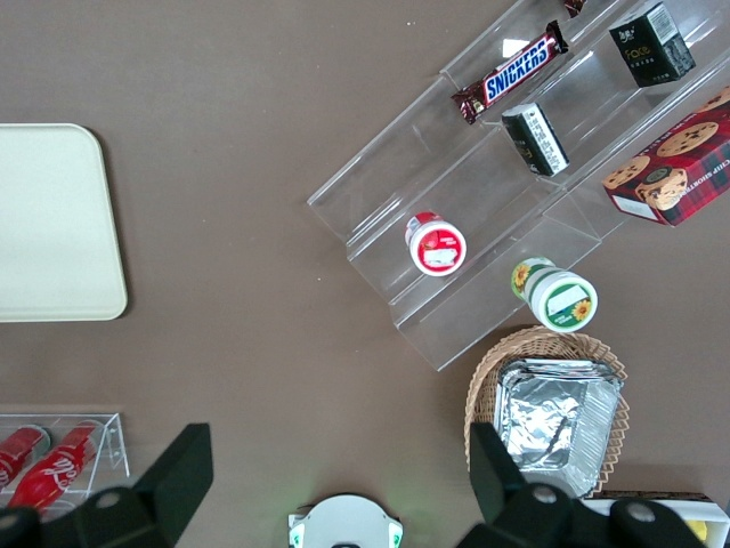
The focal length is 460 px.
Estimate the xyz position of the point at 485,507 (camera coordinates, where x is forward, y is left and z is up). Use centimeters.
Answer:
(12.7, -3.2, -6.6)

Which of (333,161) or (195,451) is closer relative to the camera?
(195,451)

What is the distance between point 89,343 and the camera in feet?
2.083

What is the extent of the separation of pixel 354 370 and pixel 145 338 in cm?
29.5

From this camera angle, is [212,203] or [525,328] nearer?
[212,203]

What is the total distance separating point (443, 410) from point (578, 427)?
18.8 centimetres

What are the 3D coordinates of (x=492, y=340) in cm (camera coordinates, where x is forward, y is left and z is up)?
(65.8, -17.5, -10.2)

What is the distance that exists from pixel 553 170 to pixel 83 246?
57.2 centimetres

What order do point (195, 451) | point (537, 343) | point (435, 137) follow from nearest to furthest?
point (195, 451) → point (435, 137) → point (537, 343)

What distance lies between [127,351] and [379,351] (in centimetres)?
35.4

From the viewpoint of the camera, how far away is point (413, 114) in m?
0.551

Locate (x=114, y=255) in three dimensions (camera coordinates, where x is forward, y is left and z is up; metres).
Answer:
(0.592, 0.335, 0.020)

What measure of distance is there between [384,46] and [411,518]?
2.290ft

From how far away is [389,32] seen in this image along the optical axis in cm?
52.7

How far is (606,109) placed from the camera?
556 millimetres

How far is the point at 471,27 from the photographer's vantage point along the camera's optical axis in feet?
1.738

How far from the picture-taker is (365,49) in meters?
0.531

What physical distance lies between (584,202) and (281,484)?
0.597 metres

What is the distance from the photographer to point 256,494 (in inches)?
28.12

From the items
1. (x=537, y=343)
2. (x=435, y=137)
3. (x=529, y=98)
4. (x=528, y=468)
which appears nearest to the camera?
(x=529, y=98)

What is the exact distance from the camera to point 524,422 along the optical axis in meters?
0.641

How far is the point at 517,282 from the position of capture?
0.460 metres
